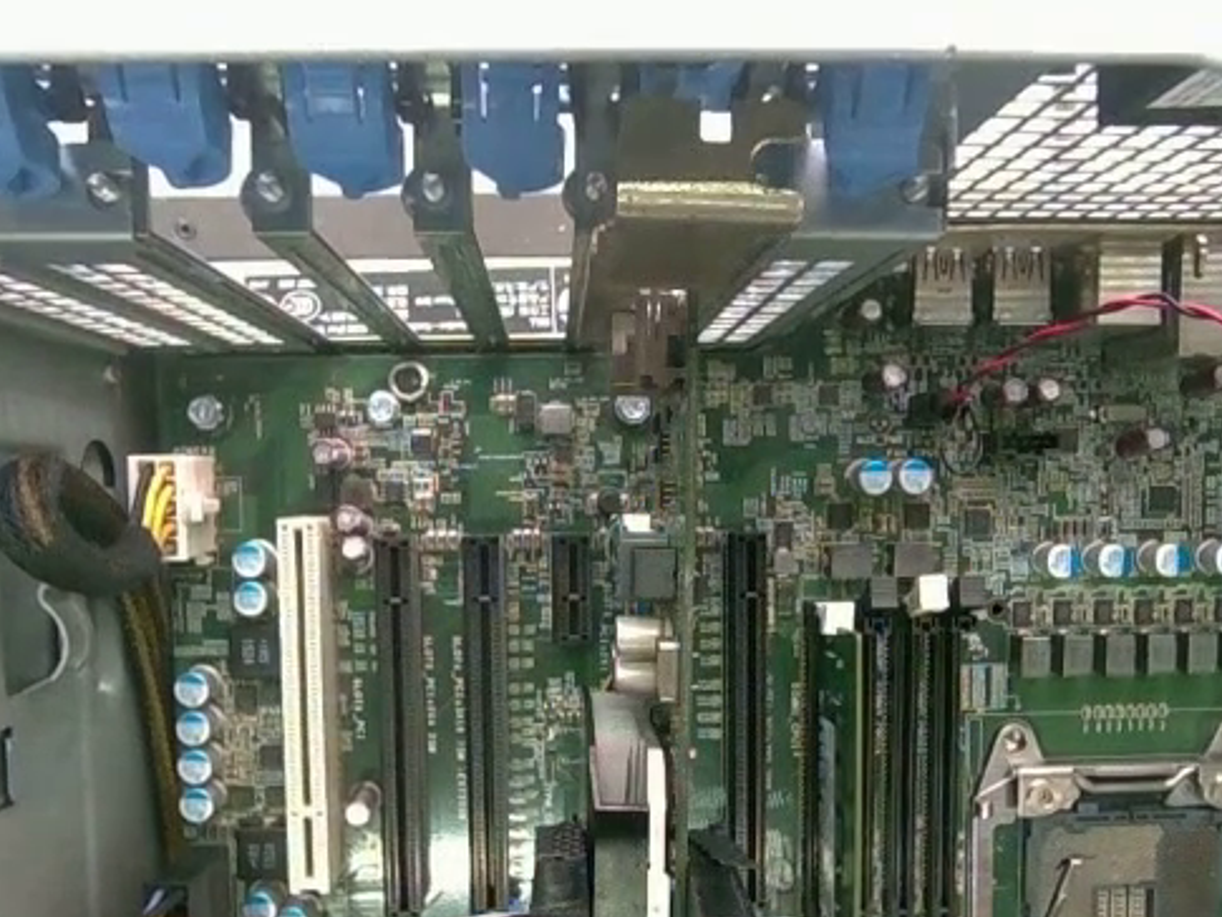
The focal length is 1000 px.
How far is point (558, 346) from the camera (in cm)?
23.2
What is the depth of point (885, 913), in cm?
24.3
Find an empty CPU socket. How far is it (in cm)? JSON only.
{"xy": [1119, 877], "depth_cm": 24.4}
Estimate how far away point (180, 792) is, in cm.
23.2
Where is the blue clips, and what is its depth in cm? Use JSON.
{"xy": [351, 122], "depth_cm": 11.1}
